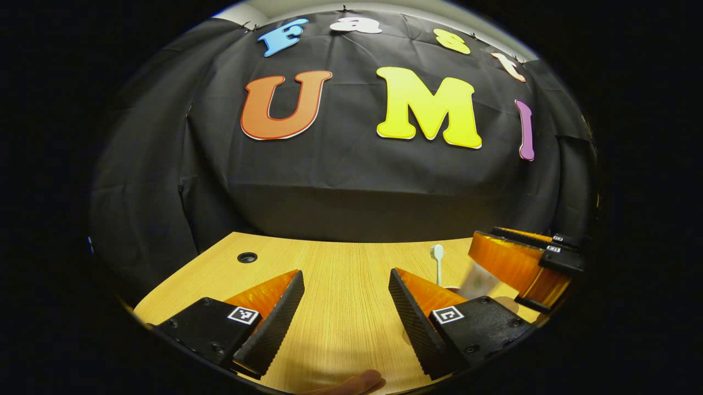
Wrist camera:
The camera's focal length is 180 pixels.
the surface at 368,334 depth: 17.1cm
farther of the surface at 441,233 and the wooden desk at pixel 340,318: the surface at 441,233
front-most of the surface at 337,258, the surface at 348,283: the surface at 348,283
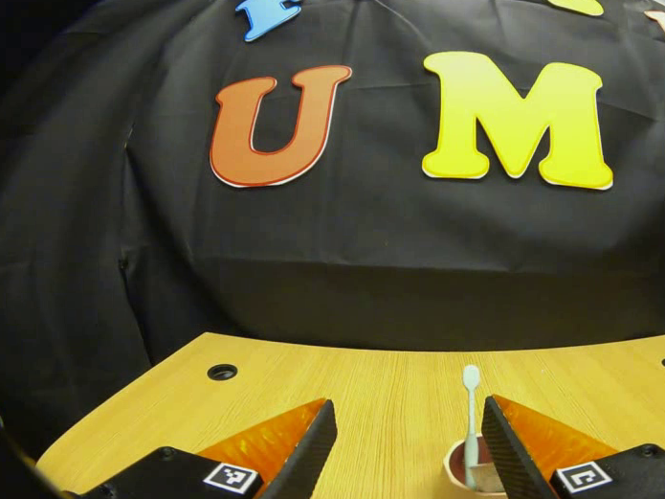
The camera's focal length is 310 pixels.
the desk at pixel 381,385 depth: 36.8cm
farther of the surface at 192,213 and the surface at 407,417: the surface at 192,213
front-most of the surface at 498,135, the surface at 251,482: the surface at 251,482
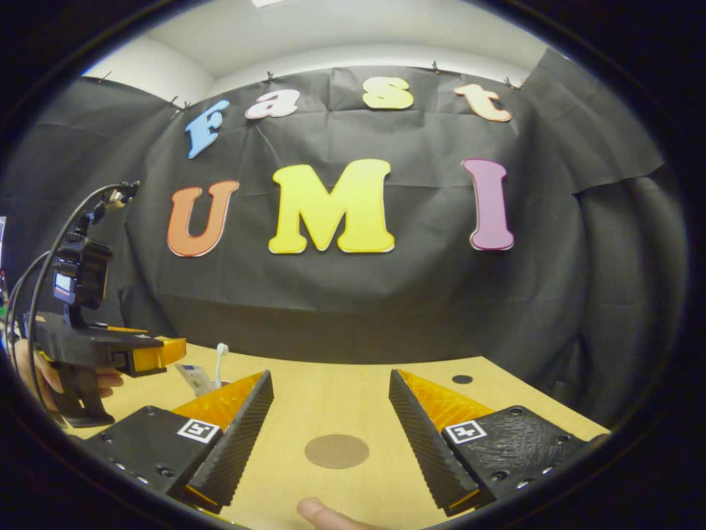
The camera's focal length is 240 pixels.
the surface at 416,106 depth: 63.8cm
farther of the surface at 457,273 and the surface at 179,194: the surface at 179,194
